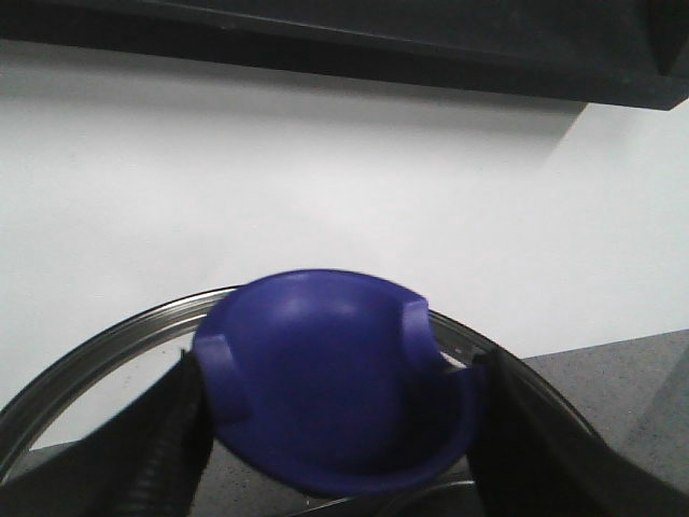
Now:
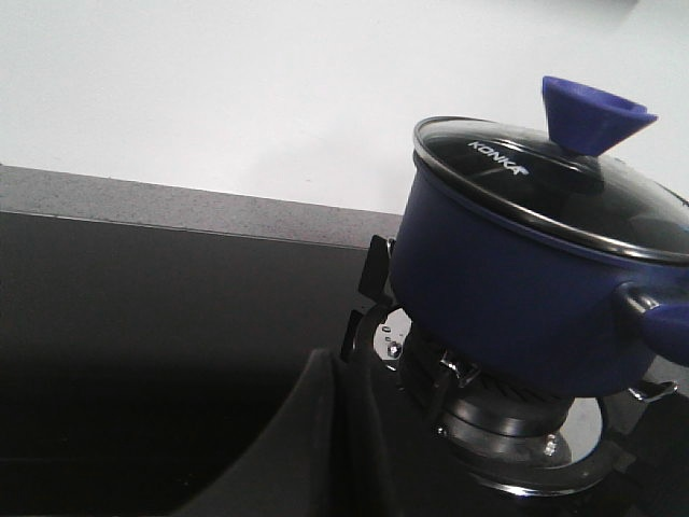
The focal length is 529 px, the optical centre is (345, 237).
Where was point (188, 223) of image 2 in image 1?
out of view
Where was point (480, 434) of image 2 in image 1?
out of view
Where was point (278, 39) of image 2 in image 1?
[108, 261]
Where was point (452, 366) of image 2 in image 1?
out of view
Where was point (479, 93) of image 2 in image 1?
[392, 261]
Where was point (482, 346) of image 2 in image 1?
out of view
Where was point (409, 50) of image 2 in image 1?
[300, 236]
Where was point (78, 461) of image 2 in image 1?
out of view
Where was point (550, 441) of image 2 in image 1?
out of view
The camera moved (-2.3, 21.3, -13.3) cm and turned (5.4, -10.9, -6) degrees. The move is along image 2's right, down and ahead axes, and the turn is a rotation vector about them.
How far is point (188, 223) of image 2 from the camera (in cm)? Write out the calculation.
In image 1: out of view, so can't triangulate
Depth ≈ 46.8 cm
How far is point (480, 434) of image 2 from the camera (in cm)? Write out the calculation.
In image 1: out of view, so can't triangulate
Depth ≈ 30.4 cm
